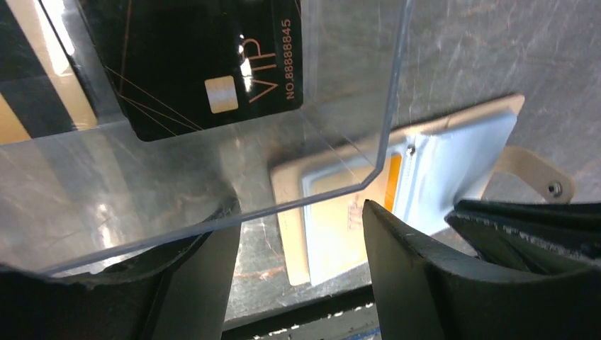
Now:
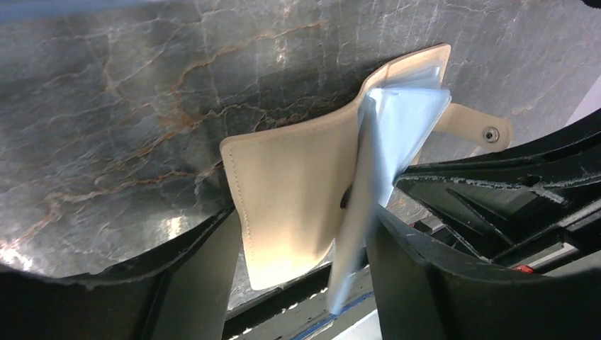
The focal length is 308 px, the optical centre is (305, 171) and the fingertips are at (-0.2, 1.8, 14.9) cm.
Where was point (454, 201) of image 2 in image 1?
[507, 252]
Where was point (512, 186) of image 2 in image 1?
[571, 252]
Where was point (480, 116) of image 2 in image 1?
[546, 165]
